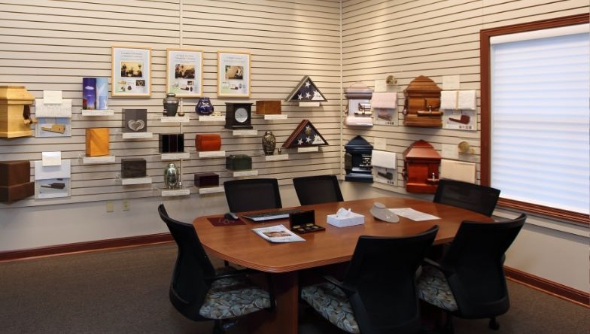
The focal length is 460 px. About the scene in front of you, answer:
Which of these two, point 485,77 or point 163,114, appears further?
point 163,114

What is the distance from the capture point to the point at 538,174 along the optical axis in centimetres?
428

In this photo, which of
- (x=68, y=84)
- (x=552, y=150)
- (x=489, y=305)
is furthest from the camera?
(x=68, y=84)

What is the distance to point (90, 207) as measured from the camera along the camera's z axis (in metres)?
5.24

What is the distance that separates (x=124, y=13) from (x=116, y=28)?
0.66 ft

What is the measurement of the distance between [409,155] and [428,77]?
0.92 meters

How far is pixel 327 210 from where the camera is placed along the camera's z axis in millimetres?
3951

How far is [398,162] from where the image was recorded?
18.9 feet

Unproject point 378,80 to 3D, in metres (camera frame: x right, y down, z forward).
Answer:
(1.08, -1.13, 6.02)

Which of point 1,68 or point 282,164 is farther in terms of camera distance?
point 282,164

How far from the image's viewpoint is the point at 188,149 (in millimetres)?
5719

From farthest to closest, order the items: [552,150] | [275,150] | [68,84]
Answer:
1. [275,150]
2. [68,84]
3. [552,150]

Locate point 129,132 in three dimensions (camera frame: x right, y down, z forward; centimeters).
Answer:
(-181, -38, 510)

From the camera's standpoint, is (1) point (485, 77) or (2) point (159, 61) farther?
(2) point (159, 61)

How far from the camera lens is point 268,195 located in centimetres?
424

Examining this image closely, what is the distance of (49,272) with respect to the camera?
14.9 feet

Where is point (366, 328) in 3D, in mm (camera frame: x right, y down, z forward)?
(374, 850, 2447)

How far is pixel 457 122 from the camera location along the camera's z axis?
4918 mm

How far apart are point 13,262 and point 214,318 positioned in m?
3.27

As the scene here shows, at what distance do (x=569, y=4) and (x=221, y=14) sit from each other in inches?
149

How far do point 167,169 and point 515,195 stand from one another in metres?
3.73

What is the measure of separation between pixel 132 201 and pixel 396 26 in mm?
3814

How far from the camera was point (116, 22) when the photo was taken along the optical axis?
17.1 feet
